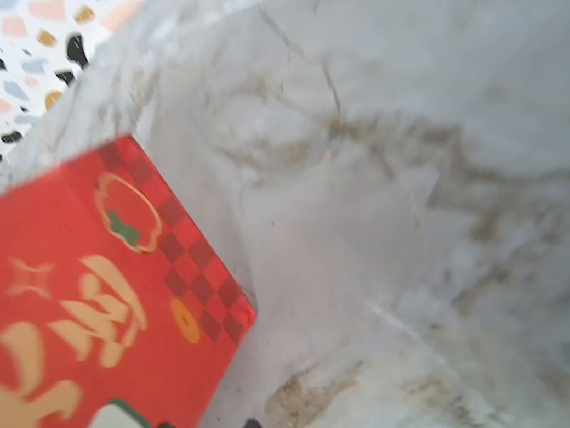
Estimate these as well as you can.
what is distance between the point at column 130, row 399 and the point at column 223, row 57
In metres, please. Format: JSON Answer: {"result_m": 0.207}
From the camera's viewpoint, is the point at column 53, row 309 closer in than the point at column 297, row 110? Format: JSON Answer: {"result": true}
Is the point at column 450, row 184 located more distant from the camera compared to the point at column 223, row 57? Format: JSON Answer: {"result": false}
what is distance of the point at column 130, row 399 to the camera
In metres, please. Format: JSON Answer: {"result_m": 0.115}
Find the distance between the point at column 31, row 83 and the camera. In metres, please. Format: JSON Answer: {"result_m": 0.444}
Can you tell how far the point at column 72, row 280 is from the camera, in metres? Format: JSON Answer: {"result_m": 0.111}
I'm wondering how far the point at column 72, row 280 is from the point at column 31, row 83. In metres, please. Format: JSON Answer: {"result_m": 0.467}
